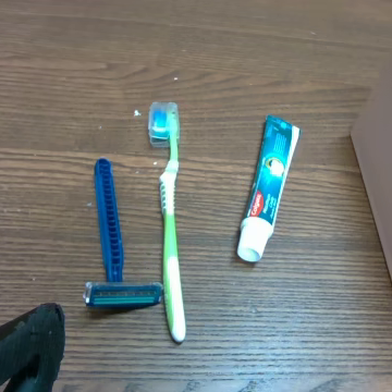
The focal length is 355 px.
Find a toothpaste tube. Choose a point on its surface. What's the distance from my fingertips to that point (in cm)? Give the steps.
Where the fingertips would meet: at (238, 322), depth ≈ 9.5 cm
Toothpaste tube: at (268, 187), depth ≈ 24.8 cm
Forward = object depth - fingertip depth = 24.8 - 9.5 = 15.3 cm
Right of the fingertips ≈ 2.0 cm
Down from the fingertips ≈ -4.0 cm
Total distance = sqrt(forward^2 + right^2 + down^2) = sqrt(15.3^2 + 2.0^2 + (-4.0)^2) = 15.9 cm
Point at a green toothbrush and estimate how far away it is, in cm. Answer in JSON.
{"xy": [168, 235], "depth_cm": 23.0}
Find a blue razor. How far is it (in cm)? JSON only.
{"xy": [110, 240], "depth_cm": 21.8}
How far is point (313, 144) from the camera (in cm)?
31.3
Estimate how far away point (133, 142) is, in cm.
28.3
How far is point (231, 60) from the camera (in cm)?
37.5
